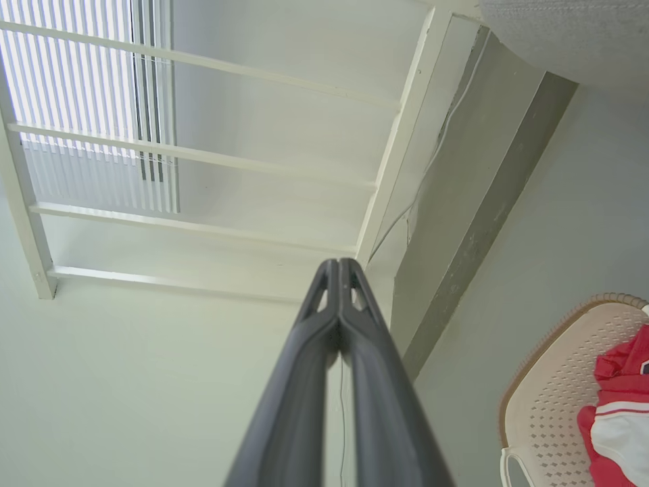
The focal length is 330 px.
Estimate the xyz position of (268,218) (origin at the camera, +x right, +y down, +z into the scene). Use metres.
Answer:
(-0.180, -0.081, 1.082)

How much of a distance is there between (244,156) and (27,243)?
587mm

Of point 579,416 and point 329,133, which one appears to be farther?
point 329,133

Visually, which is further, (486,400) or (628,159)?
(486,400)

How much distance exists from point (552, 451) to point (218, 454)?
81.5cm

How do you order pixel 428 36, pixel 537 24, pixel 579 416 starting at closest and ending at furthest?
1. pixel 537 24
2. pixel 579 416
3. pixel 428 36

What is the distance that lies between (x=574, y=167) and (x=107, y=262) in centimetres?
112.0

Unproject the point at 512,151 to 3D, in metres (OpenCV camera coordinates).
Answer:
(0.351, -0.171, 0.609)

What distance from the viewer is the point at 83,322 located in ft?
2.957

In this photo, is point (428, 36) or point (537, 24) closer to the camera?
point (537, 24)

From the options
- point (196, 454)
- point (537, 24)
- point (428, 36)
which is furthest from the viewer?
point (196, 454)

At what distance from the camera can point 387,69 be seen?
0.856 meters

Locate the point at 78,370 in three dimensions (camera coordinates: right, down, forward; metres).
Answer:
(-0.655, 0.340, 0.873)

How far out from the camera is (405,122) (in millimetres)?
697

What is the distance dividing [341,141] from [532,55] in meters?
0.685

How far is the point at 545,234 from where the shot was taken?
22.93 inches

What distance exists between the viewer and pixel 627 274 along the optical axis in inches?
17.14

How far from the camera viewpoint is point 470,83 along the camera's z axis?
0.765 m

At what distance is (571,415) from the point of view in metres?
0.437

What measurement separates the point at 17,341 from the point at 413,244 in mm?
1117

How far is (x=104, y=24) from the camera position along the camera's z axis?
0.646 m

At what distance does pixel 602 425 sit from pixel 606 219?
0.283 metres

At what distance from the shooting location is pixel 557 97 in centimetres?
55.6
